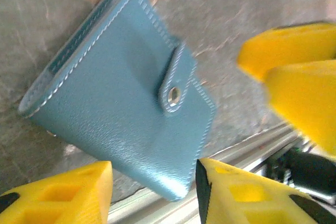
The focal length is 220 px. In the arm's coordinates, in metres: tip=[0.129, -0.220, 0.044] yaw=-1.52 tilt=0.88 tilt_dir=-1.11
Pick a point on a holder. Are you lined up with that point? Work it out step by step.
Holder: at (119, 93)
Where the gripper would land, going straight down: (126, 158)
Error right in the picture ≈ -0.001 m
Error up in the picture ≈ 0.031 m
Picture right, in the arm's axes = (cos(yaw), sin(yaw)) = (cos(-1.52), sin(-1.52)) = (0.051, -0.999)
Picture up, in the arm's axes = (-sin(yaw), cos(yaw)) = (0.999, 0.051)
Move = error right × picture right + error up × picture up = -0.001 × (0.051, -0.999) + 0.031 × (0.999, 0.051) = (0.031, 0.003) m
Goal = tip + move = (0.129, -0.220) + (0.031, 0.003) = (0.160, -0.217) m
Distance to move = √(0.031² + 0.003²) = 0.031 m
Lined up (within 0.02 m)? 0.031 ≥ 0.02, so no
